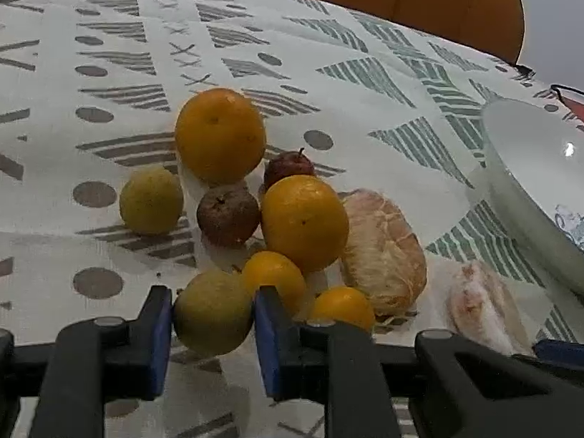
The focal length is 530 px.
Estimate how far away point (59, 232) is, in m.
0.203
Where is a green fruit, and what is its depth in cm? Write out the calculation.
Position in the image: (215, 306)
Endpoints: (212, 270), (212, 355)
Size in the image = 355 - 270 = 85 px
Real size ≈ 2.4 cm
Distance = focal length · real size / size in the image = 530 · 2.4 / 85 = 15.0 cm
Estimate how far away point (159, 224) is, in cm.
20.8
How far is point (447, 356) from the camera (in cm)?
8.7
